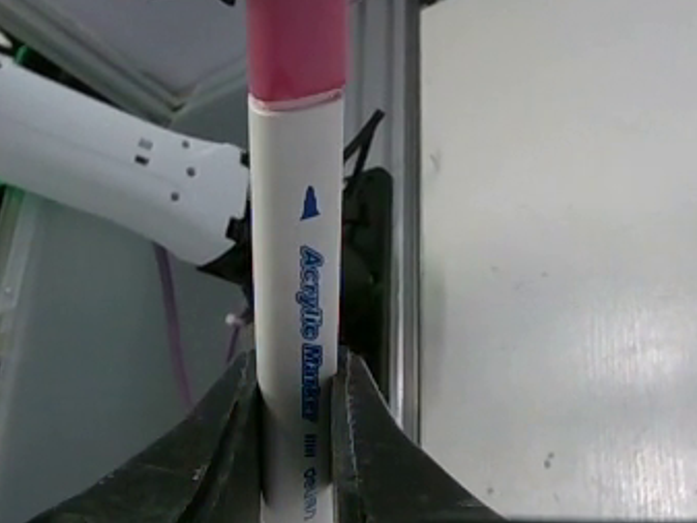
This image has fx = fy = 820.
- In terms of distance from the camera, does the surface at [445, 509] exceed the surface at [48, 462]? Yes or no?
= No
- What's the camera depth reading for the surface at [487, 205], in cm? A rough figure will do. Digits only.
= 57
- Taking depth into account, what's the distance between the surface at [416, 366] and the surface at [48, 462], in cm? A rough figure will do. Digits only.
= 40
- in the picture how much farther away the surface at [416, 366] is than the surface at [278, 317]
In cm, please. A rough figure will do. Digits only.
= 44
